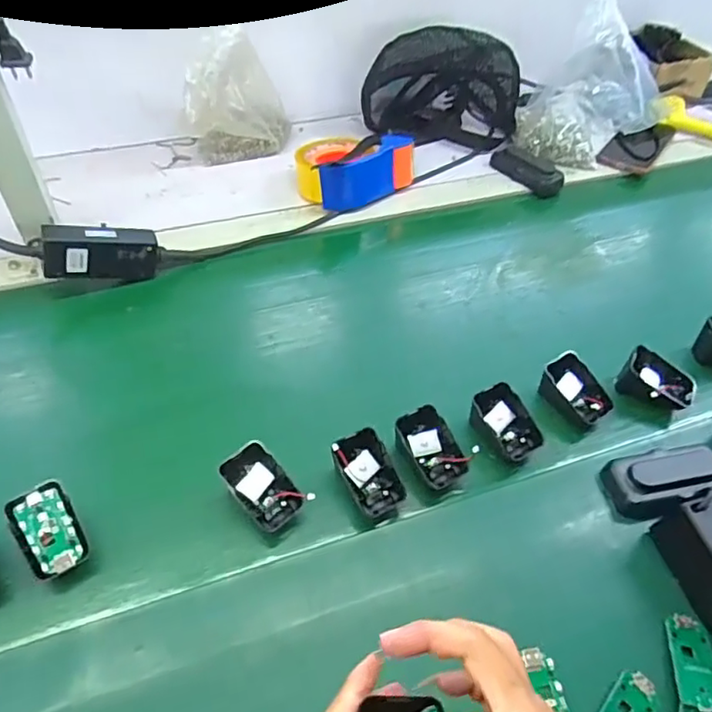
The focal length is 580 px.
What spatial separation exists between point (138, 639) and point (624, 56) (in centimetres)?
85.7

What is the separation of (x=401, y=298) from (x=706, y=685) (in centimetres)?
45.3

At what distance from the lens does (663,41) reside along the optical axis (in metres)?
1.040

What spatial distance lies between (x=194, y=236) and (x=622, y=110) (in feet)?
1.958

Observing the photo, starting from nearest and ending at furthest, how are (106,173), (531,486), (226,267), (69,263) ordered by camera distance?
(531,486) < (69,263) < (226,267) < (106,173)

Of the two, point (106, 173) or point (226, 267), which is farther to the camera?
point (106, 173)

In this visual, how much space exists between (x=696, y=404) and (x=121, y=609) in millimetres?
602

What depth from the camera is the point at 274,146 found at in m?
0.873

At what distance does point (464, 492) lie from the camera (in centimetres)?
51.6

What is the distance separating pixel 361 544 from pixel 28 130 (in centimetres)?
75.9

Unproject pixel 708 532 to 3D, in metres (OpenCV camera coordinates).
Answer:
(0.262, 0.131, 0.433)

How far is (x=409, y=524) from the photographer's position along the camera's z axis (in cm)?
49.5

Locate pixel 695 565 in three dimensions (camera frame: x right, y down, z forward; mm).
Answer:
(257, 159, 443)

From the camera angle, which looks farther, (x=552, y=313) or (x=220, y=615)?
(x=552, y=313)

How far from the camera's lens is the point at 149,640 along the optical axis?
0.409 m

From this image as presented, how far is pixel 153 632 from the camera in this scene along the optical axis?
411 millimetres

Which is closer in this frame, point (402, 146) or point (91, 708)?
point (91, 708)

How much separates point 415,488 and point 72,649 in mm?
289

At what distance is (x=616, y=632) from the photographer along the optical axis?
0.450 meters

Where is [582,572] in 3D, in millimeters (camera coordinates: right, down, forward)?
(187, 179, 482)

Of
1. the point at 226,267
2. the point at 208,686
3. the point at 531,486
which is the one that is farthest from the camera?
the point at 226,267

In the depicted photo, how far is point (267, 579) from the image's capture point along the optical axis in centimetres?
43.3

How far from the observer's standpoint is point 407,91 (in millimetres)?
952
